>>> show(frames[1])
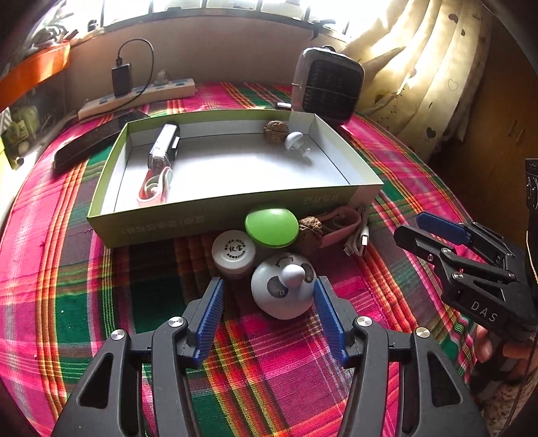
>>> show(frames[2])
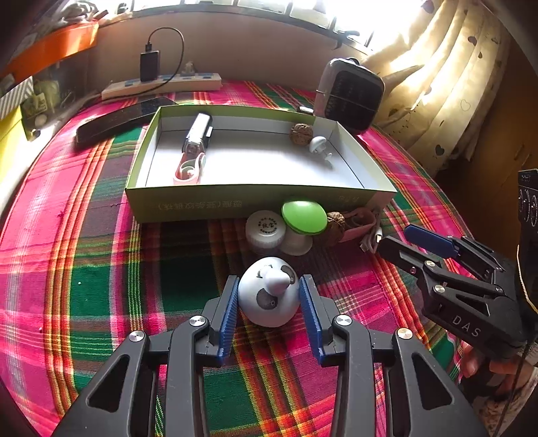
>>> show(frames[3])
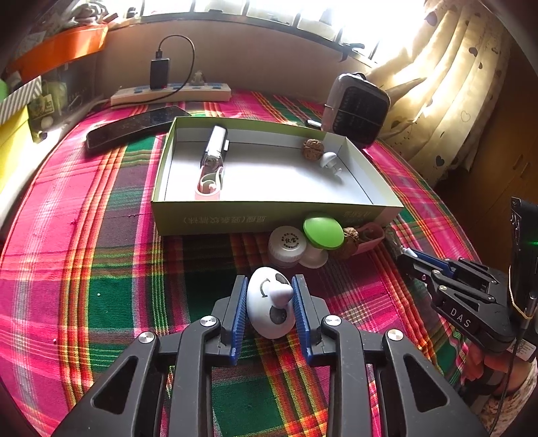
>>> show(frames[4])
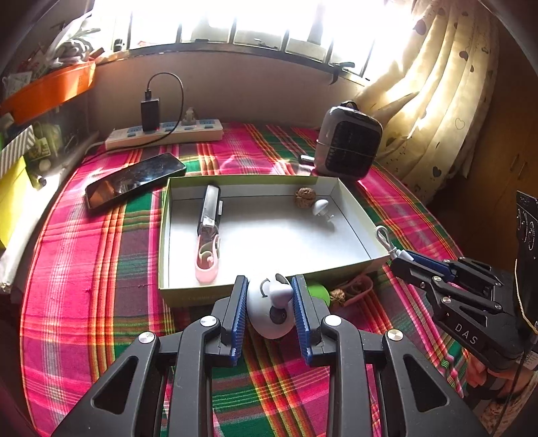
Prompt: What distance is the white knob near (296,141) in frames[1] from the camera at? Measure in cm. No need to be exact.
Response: 22 cm

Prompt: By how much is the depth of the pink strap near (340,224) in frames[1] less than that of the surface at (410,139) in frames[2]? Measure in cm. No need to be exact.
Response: 44 cm

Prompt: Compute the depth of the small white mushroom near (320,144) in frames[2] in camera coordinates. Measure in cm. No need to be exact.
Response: 23 cm

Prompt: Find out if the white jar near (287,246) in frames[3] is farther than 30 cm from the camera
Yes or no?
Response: No

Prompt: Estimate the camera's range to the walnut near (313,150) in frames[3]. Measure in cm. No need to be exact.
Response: 24 cm

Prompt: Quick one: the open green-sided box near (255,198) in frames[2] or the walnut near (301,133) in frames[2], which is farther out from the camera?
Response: The walnut

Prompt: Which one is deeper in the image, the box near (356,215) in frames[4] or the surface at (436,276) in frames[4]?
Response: The box near (356,215) in frames[4]

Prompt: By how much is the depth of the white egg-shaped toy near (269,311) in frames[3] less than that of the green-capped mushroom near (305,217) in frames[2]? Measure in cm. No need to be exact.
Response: 3 cm

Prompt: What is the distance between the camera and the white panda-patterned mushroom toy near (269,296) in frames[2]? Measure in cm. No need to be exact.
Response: 11 cm

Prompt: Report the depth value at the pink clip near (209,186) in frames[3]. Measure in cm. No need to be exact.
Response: 16 cm

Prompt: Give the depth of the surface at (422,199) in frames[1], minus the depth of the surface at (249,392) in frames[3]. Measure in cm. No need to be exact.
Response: 15 cm

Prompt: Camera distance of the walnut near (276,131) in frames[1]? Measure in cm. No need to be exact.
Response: 22 cm

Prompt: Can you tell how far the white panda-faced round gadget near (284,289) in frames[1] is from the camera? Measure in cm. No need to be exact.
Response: 11 cm

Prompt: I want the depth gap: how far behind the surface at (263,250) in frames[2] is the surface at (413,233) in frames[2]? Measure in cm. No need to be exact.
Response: 3 cm

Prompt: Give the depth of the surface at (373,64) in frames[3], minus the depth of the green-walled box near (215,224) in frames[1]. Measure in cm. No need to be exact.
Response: 31 cm

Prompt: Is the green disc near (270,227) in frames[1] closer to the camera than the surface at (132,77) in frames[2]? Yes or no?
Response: Yes

